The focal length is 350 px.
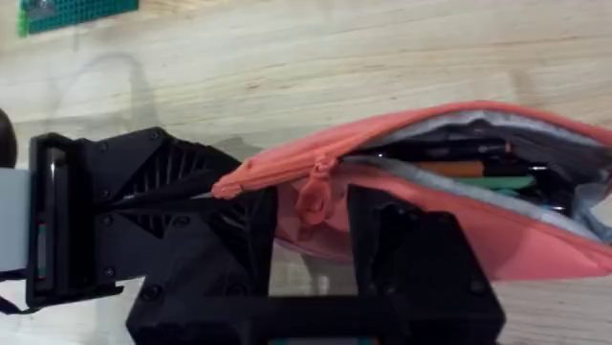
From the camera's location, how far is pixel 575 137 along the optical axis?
0.582 ft

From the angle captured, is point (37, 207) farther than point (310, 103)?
No

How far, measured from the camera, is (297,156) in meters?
0.204

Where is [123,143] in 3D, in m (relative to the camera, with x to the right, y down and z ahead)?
(-0.116, -0.015, 0.218)

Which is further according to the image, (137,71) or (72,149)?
(137,71)

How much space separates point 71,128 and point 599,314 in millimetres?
477

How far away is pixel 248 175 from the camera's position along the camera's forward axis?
0.211 metres

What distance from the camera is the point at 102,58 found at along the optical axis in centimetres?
36.7

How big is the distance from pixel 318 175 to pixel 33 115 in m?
0.377

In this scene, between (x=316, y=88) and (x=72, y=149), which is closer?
(x=72, y=149)

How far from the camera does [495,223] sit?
18.6 cm

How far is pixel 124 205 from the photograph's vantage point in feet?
0.704

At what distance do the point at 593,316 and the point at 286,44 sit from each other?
286 millimetres

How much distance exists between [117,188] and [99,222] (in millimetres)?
22

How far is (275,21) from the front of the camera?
30.3cm

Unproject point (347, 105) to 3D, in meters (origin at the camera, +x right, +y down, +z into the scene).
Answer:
(0.029, -0.048, 0.275)

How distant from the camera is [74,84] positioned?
0.378m

